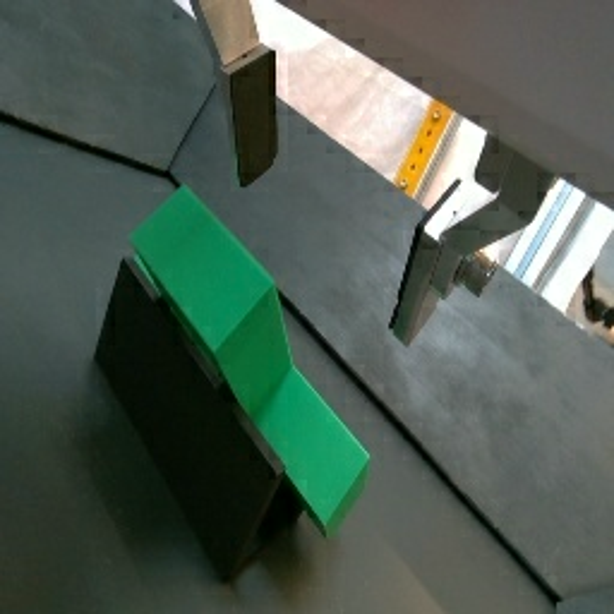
What's the depth of the point at (255,593) in this frame?
[A] 0.161 meters [B] 0.097 meters [C] 0.266 meters
A
As seen in the photo, which lies farther from the camera: the point at (147,574) or the point at (471,145)?
[A] the point at (471,145) [B] the point at (147,574)
A
How much extra distance from the camera does the point at (226,545) have compared with the point at (68,567)?
[A] 0.027 meters [B] 0.041 meters
A
How far is the point at (39,125) from where the picture was taken?
[A] 0.380 meters [B] 0.209 meters
A
